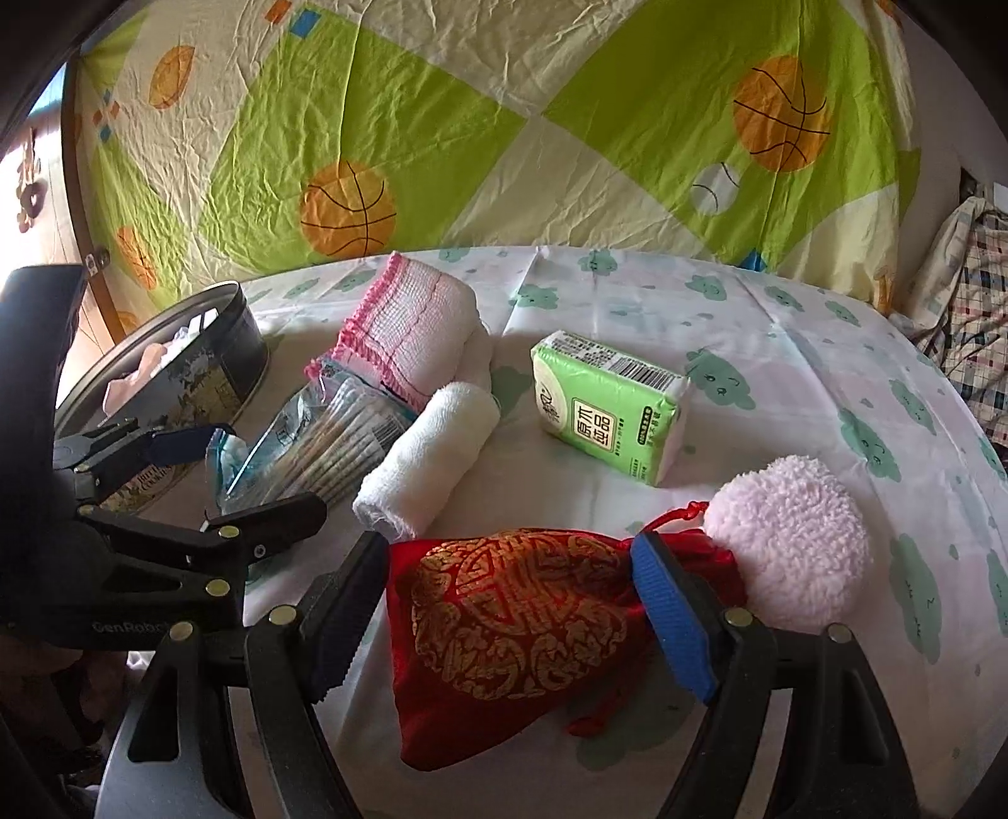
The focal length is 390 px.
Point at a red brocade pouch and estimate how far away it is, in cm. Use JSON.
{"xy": [505, 624], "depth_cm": 9.2}
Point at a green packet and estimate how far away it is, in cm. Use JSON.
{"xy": [614, 405], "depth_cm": 14.8}
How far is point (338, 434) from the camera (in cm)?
16.5
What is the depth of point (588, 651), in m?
0.089
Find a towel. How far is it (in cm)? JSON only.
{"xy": [400, 499], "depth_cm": 13.4}
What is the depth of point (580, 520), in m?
0.156
